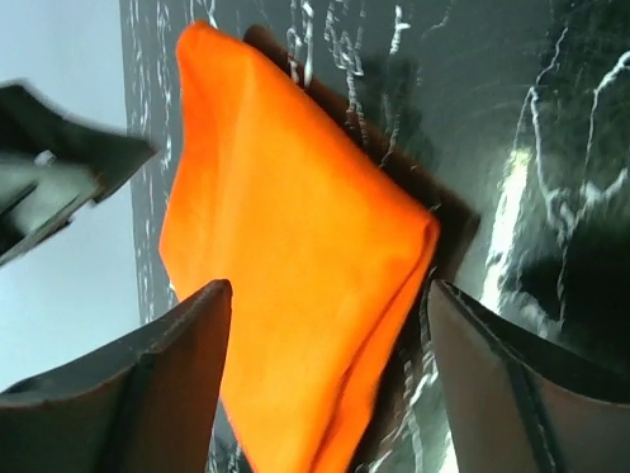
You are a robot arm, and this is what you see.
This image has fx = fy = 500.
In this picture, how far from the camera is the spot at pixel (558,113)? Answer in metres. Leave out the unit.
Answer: 0.123
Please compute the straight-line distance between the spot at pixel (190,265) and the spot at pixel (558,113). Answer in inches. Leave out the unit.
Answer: 11.0
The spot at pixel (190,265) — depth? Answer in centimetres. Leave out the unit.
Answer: 35.5
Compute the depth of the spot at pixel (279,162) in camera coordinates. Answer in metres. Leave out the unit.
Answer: 0.225
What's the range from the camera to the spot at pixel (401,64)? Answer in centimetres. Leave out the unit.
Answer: 17.4
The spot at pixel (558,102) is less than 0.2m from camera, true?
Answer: yes
